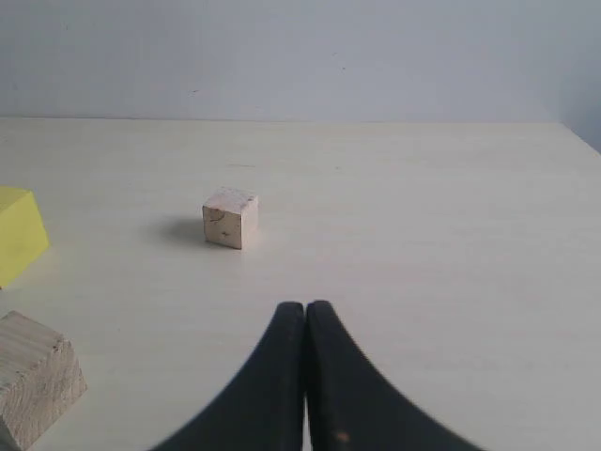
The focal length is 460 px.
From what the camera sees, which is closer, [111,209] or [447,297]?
[447,297]

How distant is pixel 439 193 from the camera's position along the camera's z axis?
53.5 centimetres

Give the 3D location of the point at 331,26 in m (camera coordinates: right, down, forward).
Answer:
(0.044, -0.240, 0.620)

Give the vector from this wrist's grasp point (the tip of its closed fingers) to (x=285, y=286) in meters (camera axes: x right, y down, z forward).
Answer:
(-0.014, 0.034, 0.276)

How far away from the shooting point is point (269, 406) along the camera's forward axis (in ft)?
0.24

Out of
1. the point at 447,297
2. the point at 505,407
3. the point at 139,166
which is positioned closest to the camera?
the point at 505,407

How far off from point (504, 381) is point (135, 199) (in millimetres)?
387

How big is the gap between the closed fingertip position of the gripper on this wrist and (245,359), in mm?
229

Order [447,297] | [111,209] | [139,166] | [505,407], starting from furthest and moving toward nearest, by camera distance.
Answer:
[139,166]
[111,209]
[447,297]
[505,407]

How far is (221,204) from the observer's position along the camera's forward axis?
0.42 meters

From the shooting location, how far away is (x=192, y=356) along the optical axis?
0.33m

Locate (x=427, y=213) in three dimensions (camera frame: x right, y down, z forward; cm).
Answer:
(13.8, 0.7, 49.7)

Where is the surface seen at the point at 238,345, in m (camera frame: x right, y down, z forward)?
(-0.045, 0.102, 0.342)

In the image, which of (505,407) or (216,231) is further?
(216,231)

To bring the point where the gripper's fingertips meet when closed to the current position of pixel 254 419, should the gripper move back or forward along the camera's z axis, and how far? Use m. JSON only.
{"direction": "back", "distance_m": 0.051}

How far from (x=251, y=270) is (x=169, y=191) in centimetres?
16.5

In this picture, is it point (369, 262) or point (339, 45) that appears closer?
point (369, 262)

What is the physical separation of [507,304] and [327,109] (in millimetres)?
399

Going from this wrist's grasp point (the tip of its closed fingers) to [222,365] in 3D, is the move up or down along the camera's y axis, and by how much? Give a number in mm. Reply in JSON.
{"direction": "down", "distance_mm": 78}

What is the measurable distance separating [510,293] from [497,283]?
0.55 inches

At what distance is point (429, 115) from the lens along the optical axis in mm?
698

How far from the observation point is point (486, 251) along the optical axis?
1.462 ft

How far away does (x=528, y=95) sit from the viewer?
2.246 feet

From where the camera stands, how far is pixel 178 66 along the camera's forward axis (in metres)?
0.65

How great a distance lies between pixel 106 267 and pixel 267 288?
0.14 meters

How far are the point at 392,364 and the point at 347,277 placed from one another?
0.306 feet

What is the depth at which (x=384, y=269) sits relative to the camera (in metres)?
0.42
